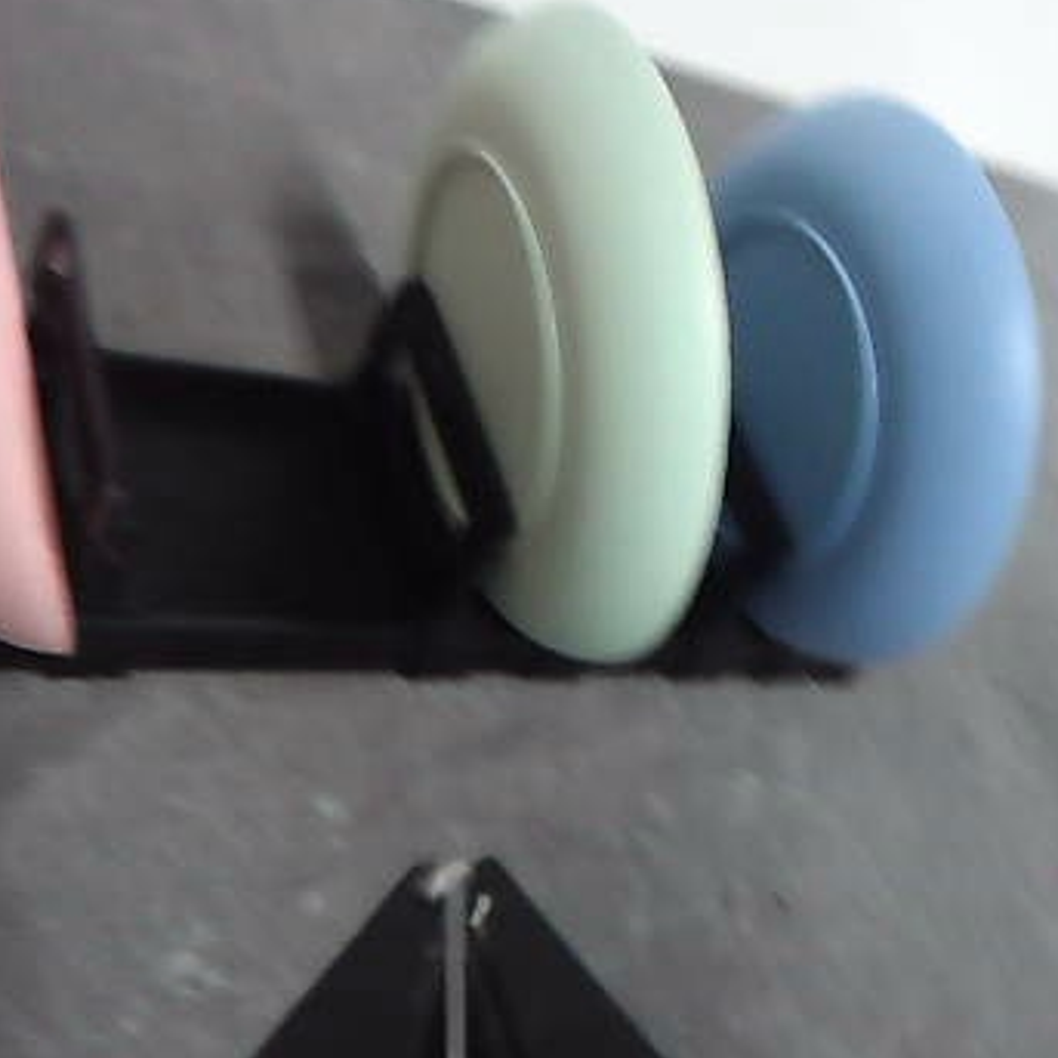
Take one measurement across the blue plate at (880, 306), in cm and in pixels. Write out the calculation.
Physical span ≈ 17.4 cm
Edges: (861, 101), (908, 651)
Span in the image = sqrt((908 - 861)^2 + (651 - 101)^2) = 552 px
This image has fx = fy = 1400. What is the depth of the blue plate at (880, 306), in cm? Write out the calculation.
Depth = focal length * physical span / span in the image = 1400 * 17.4 / 552 = 44.1 cm
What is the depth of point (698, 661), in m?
0.524
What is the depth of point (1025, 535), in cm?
73.1
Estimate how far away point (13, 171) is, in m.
0.514
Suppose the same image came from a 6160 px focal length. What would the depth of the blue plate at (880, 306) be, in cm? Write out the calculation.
Depth = focal length * physical span / span in the image = 6160 * 17.4 / 552 = 194.2 cm
